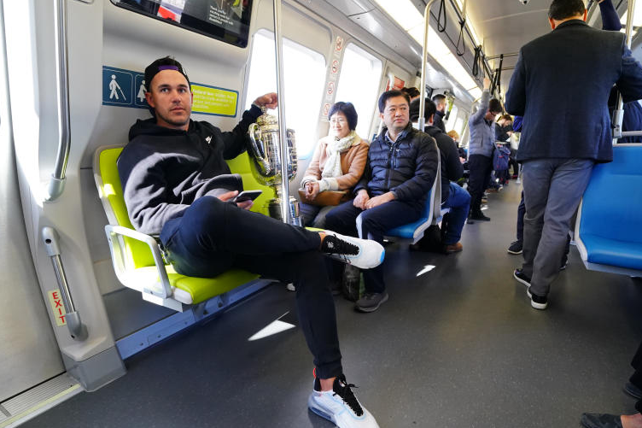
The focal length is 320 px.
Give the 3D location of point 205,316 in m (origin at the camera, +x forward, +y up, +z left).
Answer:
(2.52, -0.77, 0.85)

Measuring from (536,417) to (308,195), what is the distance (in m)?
2.28

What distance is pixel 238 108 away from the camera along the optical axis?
2.84 m

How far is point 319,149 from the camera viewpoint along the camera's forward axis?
3.42m

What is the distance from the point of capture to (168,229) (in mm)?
1587

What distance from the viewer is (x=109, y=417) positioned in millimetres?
1664

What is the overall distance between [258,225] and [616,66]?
98.2 inches

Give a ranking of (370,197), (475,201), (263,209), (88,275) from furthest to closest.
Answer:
(475,201) > (370,197) > (263,209) > (88,275)

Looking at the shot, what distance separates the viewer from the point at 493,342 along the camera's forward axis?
1945mm

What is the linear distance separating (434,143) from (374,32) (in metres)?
2.60

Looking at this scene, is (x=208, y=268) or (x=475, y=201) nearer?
(x=208, y=268)

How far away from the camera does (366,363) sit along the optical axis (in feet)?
6.08

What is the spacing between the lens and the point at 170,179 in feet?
6.16

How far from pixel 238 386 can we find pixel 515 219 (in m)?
5.44

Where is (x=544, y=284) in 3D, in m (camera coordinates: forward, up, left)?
(2.27, -0.53, -1.69)

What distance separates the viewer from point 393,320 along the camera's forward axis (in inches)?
90.5

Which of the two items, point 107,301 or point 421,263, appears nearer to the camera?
point 107,301

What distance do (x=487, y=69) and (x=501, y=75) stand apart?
8.03ft

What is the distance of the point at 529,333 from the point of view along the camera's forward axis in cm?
200

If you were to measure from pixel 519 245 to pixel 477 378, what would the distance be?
8.03 feet

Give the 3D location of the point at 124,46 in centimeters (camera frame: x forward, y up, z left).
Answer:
(205, 98, 114)

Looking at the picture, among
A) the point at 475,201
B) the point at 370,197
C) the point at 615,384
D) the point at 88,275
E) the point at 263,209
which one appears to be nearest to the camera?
the point at 615,384
